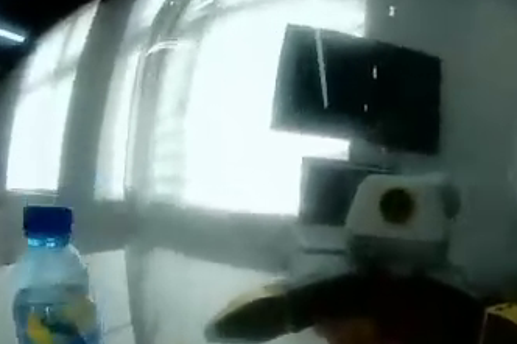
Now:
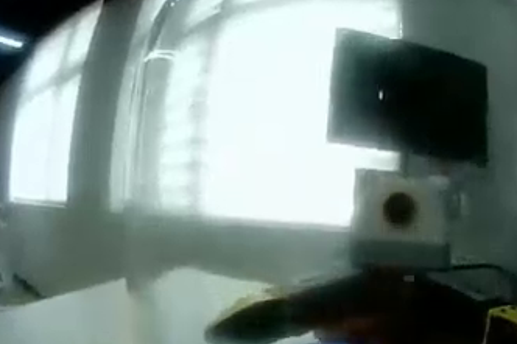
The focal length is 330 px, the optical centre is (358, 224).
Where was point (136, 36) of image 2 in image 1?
[128, 34]
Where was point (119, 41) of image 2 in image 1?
[111, 38]
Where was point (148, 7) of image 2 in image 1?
[140, 6]
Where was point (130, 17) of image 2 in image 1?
[122, 16]
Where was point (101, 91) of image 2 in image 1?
[94, 86]
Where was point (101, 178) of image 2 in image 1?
[90, 168]
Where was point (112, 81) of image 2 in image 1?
[104, 77]
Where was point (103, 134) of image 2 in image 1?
[93, 127]
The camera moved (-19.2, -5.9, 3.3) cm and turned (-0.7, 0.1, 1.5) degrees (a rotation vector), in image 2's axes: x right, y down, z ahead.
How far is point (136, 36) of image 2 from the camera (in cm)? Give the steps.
In image 1: (128, 34)
Lens distortion: too large to triangulate
Depth ≈ 161.8 cm
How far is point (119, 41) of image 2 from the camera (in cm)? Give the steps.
In image 1: (111, 38)
Lens distortion: too large to triangulate
Depth ≈ 164.4 cm
